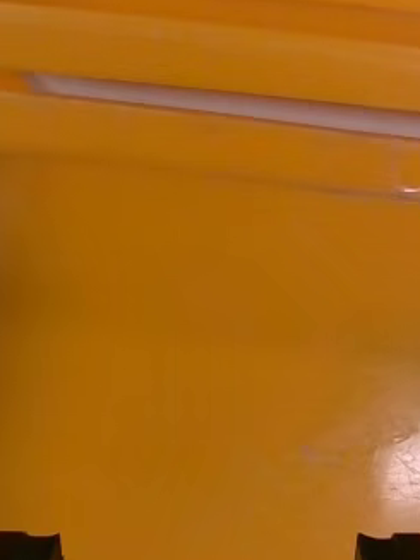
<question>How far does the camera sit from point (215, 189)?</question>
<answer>Looking through the camera, point (215, 189) is about 233 mm away.</answer>
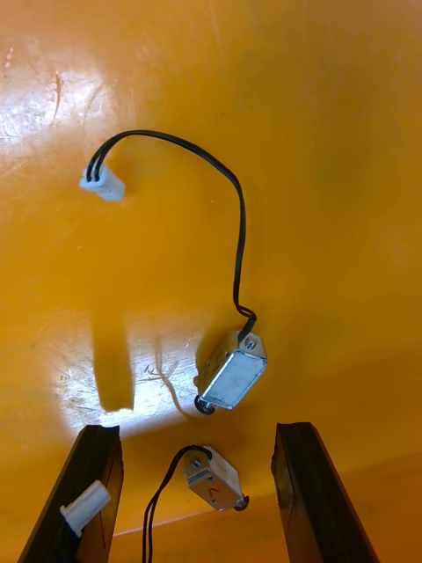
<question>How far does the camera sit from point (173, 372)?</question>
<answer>Looking through the camera, point (173, 372) is about 103 mm away.</answer>
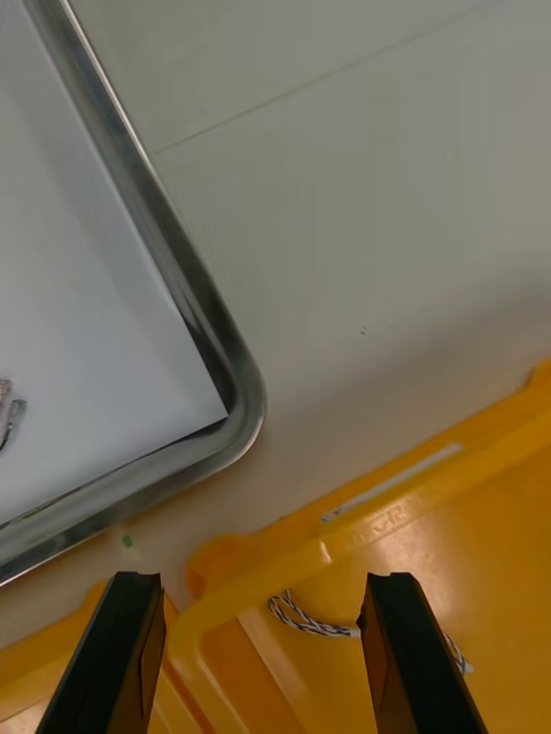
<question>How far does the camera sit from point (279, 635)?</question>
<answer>Looking through the camera, point (279, 635) is about 292 mm away.</answer>
